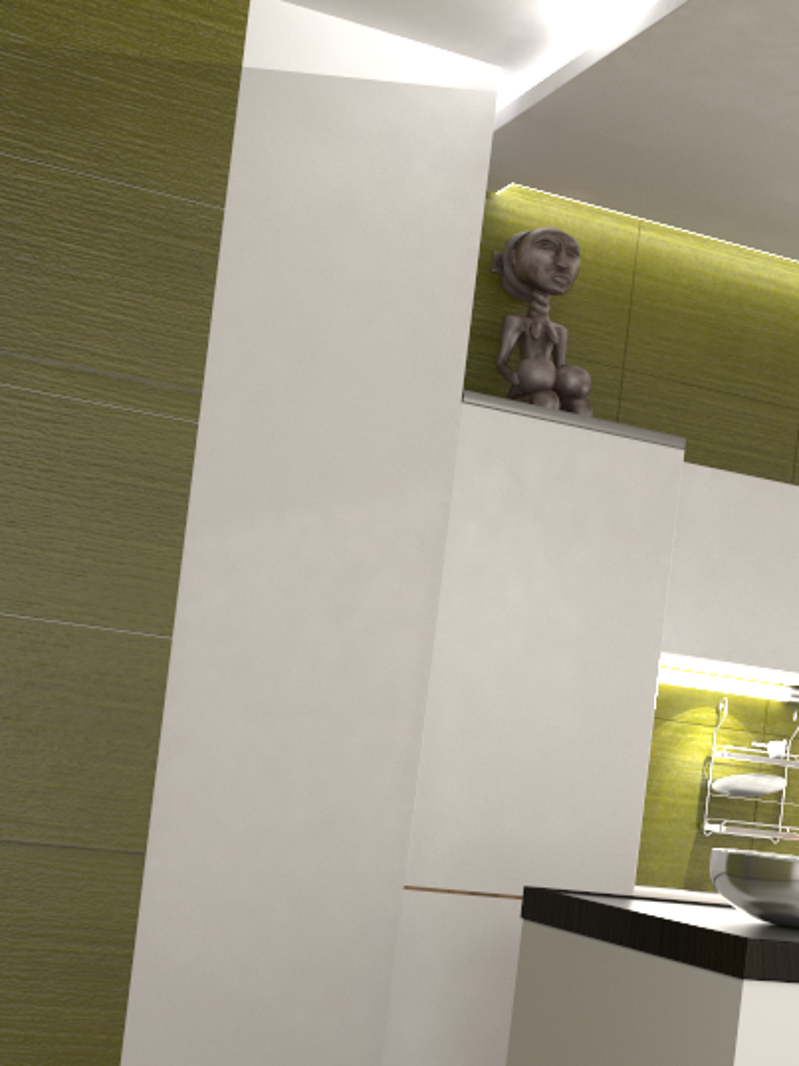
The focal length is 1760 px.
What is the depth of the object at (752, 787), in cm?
433.5
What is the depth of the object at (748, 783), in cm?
433.6
